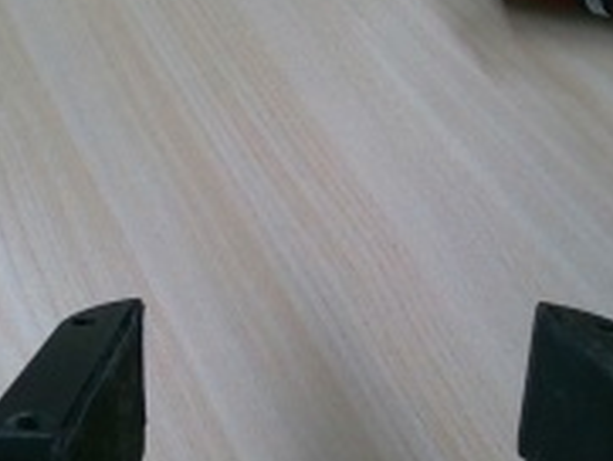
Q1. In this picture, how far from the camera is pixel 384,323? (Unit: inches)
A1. 6.6

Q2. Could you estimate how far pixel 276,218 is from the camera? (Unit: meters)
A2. 0.182

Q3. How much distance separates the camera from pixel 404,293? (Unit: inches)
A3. 6.7

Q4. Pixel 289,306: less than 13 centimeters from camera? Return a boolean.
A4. False

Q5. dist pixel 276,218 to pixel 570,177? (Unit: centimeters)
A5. 7.1

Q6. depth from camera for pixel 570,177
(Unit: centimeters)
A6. 18.0

